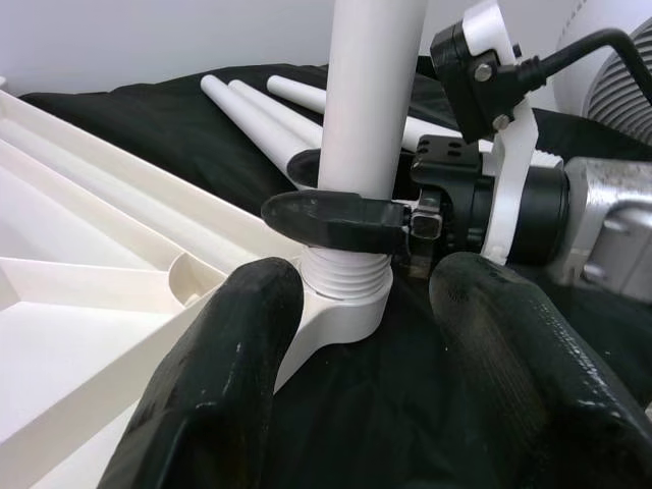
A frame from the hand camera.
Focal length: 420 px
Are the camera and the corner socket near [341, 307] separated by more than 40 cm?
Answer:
no
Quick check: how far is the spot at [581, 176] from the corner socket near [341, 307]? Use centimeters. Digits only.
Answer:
11.7
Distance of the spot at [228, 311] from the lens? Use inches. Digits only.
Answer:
2.8
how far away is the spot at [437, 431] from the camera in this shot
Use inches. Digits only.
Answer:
7.2
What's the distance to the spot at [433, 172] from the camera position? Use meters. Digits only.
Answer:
0.176
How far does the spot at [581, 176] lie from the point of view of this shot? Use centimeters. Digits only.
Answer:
16.1
